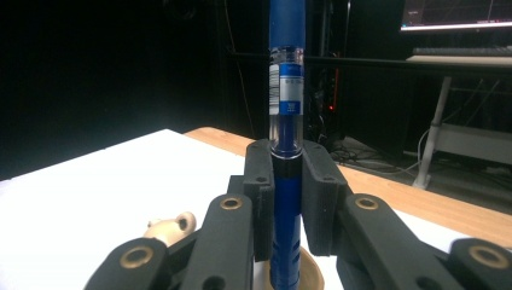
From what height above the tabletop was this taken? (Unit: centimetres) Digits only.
18.9
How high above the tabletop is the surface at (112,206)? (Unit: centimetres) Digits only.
0.0
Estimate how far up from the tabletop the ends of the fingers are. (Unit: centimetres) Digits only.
13.9
